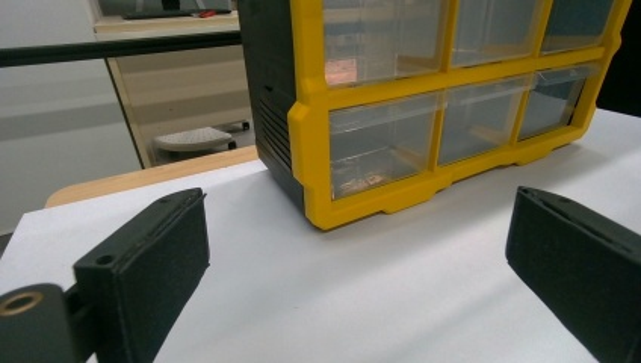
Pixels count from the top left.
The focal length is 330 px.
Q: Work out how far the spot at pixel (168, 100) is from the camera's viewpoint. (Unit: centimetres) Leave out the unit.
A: 128.3
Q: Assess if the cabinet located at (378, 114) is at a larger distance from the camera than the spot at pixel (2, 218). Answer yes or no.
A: No.
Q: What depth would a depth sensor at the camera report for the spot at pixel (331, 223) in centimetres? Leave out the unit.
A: 27.5
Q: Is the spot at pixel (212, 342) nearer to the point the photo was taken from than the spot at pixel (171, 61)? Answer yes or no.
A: Yes.
